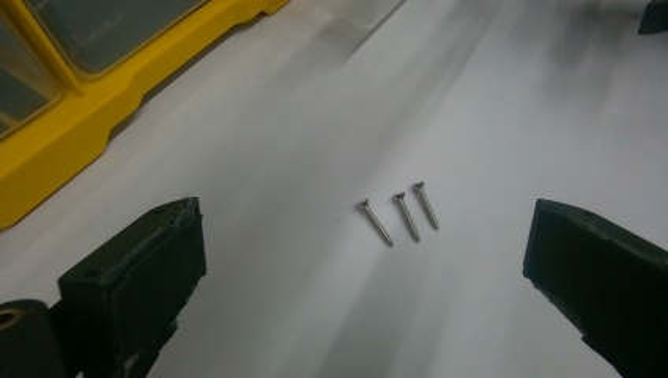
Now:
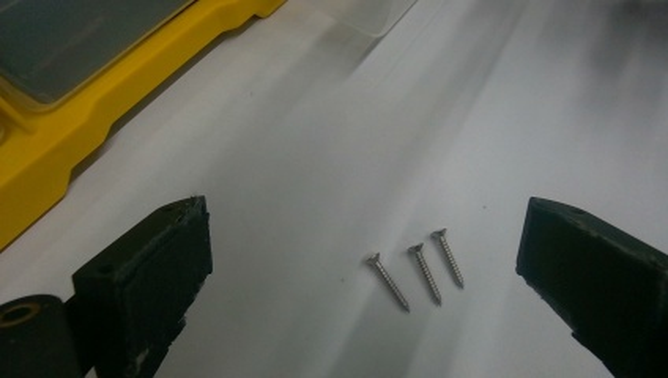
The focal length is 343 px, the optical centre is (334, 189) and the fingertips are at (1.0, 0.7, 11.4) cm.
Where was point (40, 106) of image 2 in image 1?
[89, 74]
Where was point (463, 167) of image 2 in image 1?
[441, 136]
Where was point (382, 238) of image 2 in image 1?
[371, 188]
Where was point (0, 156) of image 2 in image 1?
[57, 113]
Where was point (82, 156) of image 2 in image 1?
[120, 119]
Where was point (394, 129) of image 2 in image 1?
[382, 106]
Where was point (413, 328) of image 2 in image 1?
[396, 260]
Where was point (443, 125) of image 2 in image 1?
[424, 103]
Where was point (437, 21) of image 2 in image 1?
[421, 18]
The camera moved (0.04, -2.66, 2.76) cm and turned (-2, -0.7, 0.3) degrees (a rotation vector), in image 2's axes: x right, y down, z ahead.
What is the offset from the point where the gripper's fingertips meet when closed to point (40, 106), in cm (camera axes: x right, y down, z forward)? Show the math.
Match in image 1: (89, 74)
Lens distortion: small
With the camera's turn undone = (89, 74) rotated by (2, 0.7, -0.3) degrees = (92, 63)
Disparity in x = 92 − 40 = 52 px
Pixels from centre = 92 − 334 = -242 px
Depth = (focal length × move right − pixels from centre × move ahead) / disparity = (343 × 0.04 − (-242) × 2.76) / 52 = (13.72 − (-667.92)) / 52 = 681.64 / 52 = 13.1 cm
Right of the camera ≈ -11.4 cm
Down from the camera ≈ -3.2 cm
From the fingertips = (right, down, depth) − fingertips = (-11.4, -3.2, 13.1) − (1.0, 0.7, 11.4) = (-12.4, -3.9, 1.7) cm
Between the fingers? no
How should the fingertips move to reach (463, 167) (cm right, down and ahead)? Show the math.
Match in image 1: (441, 136)
Lens distortion: small
With the camera's turn undone = (441, 136) rotated by (2, 0.7, -0.3) degrees = (446, 123)
Disparity in y = 123 − 167 = -44 px
Pixels from centre = 123 − 189 = -66 px
Depth = (focal length × move down − pixels from centre × move ahead) / disparity = (343 × (-2.66) − (-66) × 2.76) / (-44) = (-912.38 − (-182.16)) / (-44) = -730.22 / (-44) = 16.6 cm
Right of the camera = (x − centre x) × depth / focal length = (463 − 334) × 16.6 / 343 = 6.2 cm
Down from the camera = (y − centre y) × depth / focal length = (167 − 189) × 16.6 / 343 = -1.1 cm
From the fingertips = (right, down, depth) − fingertips = (6.2, -1.1, 16.6) − (1.0, 0.7, 11.4) = (5.2, -1.8, 5.2) cm
Between the fingers? no
